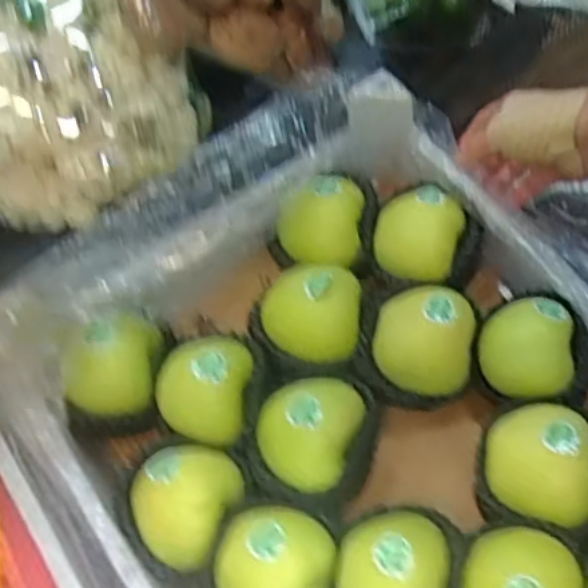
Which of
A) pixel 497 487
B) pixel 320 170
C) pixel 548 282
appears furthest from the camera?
pixel 320 170

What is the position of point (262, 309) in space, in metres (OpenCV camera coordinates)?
(-0.023, 0.012, 0.610)

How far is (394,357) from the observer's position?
0.563 metres

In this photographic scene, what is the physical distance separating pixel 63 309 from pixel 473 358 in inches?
11.73

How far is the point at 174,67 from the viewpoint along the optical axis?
1.934 ft

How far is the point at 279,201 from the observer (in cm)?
64.5

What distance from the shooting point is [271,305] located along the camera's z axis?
23.65 inches

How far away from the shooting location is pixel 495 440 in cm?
53.2

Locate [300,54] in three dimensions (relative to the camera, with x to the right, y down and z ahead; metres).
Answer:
(0.006, -0.182, 0.593)

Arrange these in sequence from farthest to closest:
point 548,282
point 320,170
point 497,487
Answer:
point 320,170 → point 548,282 → point 497,487

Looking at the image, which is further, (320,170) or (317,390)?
(320,170)

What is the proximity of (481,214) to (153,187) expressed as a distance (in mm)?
256

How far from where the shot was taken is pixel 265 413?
1.823 feet

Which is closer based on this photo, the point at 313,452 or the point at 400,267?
the point at 313,452

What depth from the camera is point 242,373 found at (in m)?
0.572

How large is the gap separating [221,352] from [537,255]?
0.827 feet

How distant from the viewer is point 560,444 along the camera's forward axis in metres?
0.502

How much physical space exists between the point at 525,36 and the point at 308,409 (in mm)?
517

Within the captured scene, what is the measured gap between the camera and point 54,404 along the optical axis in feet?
1.852

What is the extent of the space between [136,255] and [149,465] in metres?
0.154

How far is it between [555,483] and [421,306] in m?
0.157

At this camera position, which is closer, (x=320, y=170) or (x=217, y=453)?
(x=217, y=453)

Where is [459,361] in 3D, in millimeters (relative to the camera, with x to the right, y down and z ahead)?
(123, 50, 561)
